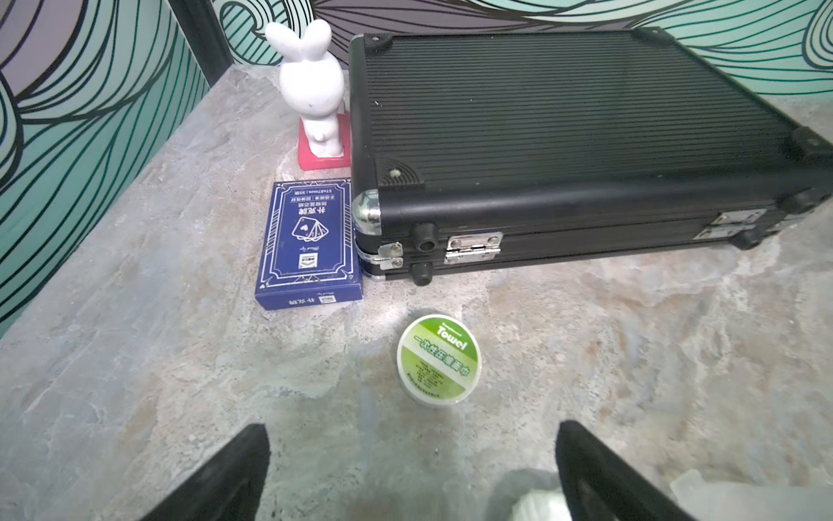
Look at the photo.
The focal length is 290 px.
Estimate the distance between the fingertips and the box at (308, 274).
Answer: Approximately 109 mm
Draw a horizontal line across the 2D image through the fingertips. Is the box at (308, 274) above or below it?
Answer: Above
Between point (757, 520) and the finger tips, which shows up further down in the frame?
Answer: Point (757, 520)
